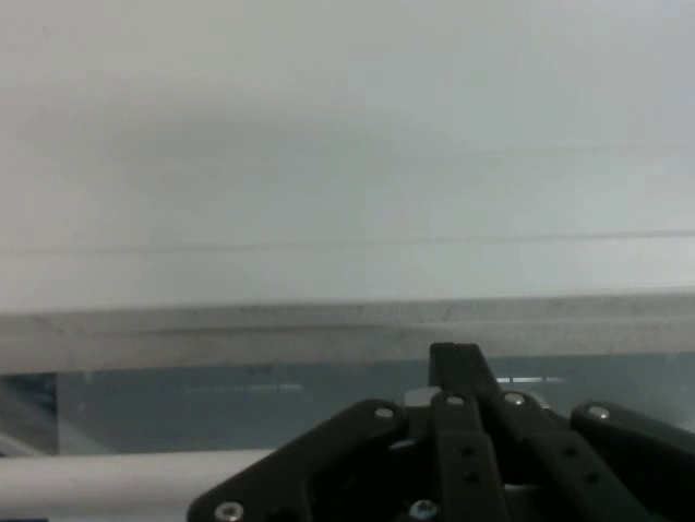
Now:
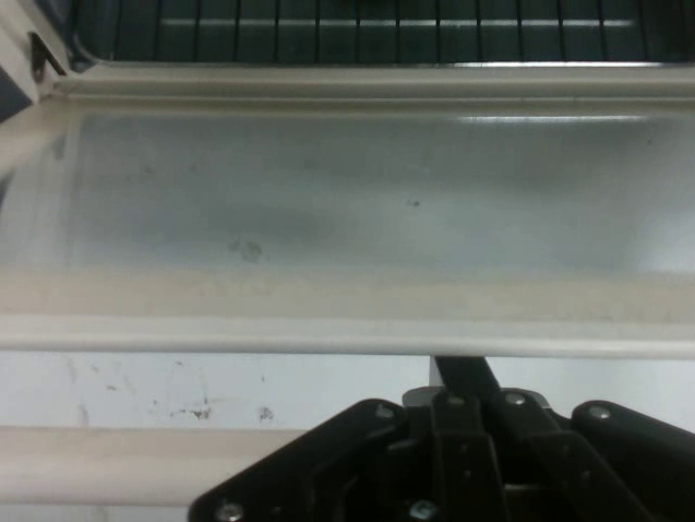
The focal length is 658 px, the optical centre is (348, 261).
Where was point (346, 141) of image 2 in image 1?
hidden
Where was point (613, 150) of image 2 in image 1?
hidden
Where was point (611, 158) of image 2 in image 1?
hidden
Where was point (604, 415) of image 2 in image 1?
on the gripper
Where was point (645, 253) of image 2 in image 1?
out of view
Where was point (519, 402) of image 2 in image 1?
on the gripper
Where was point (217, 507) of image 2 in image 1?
on the gripper
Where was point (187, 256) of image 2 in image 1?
out of view
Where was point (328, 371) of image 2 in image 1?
out of view
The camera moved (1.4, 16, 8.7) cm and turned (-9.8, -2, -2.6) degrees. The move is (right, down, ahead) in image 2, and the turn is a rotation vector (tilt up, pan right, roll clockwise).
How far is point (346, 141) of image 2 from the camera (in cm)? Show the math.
In image 1: hidden, so can't triangulate
Depth ≈ 41.5 cm
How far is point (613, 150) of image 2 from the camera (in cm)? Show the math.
In image 1: hidden, so can't triangulate
Depth ≈ 41.1 cm
